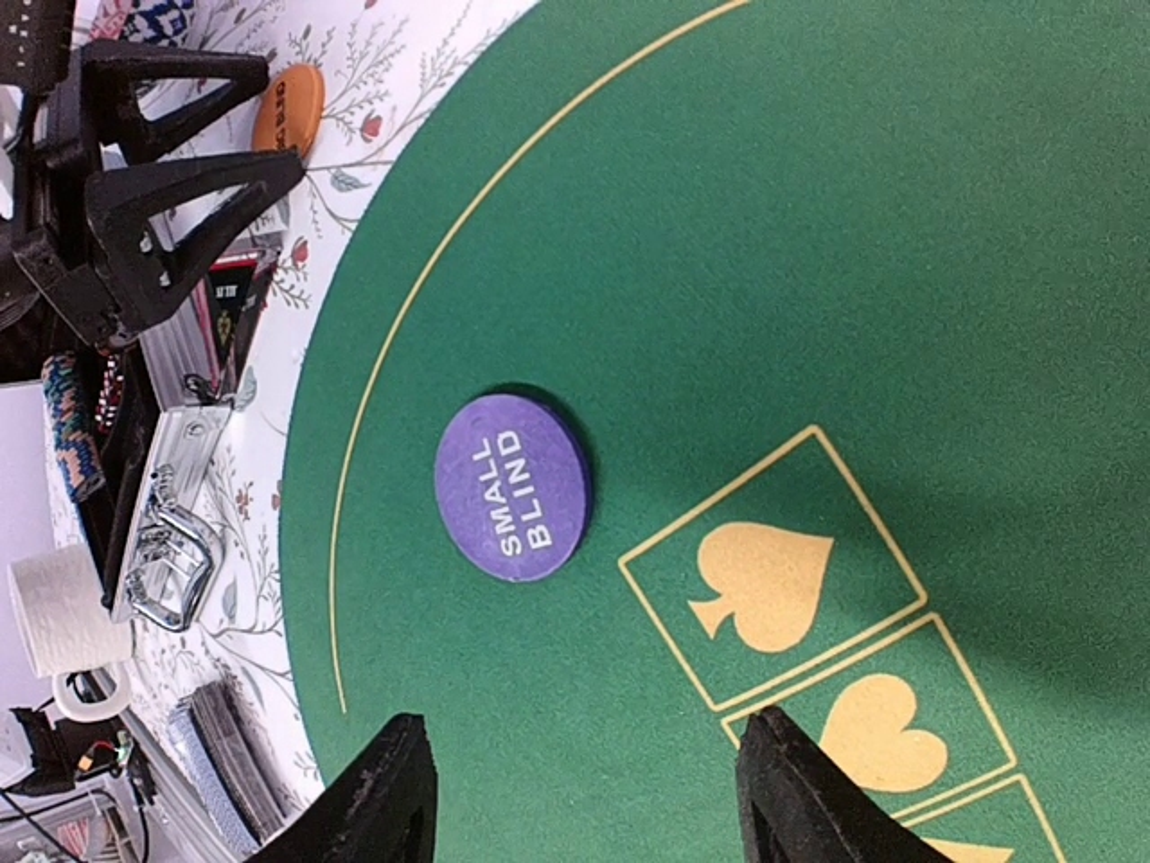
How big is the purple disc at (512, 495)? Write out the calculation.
True size: about 4.6 cm
Edge pixels: (512, 396), (512, 581)
Size in the image = 581 - 396 = 185 px
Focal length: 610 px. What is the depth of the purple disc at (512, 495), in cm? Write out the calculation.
Distance from the camera = focal length * true size / size in the image = 610 * 4.6 / 185 = 15.2 cm
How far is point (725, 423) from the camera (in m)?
0.123
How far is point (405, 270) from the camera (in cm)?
16.8
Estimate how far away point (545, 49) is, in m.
0.138
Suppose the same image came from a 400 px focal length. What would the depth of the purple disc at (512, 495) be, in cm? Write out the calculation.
Distance from the camera = focal length * true size / size in the image = 400 * 4.6 / 185 = 9.9 cm
